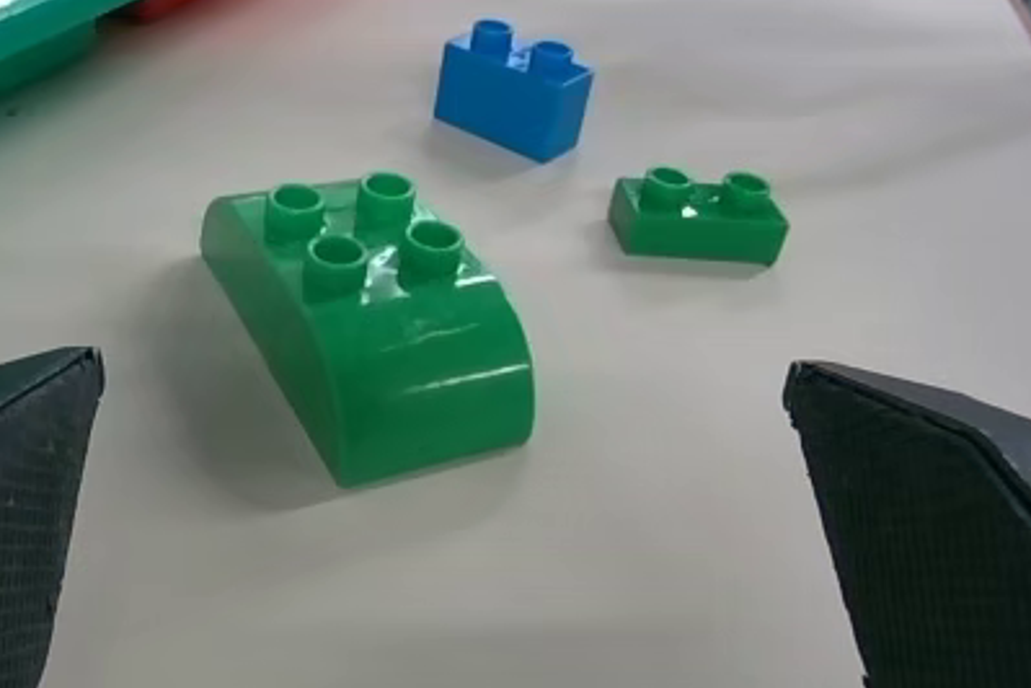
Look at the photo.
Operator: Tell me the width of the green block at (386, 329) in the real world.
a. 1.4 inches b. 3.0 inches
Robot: a
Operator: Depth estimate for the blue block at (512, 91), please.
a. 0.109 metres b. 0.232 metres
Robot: b
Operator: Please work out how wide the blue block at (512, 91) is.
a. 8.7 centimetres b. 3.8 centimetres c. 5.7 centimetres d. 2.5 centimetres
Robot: d
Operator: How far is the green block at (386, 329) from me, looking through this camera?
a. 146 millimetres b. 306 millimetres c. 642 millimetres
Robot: a
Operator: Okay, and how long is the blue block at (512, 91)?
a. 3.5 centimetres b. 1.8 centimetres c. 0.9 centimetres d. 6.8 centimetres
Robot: a
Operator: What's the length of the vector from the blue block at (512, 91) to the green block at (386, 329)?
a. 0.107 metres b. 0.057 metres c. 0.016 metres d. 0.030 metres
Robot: a
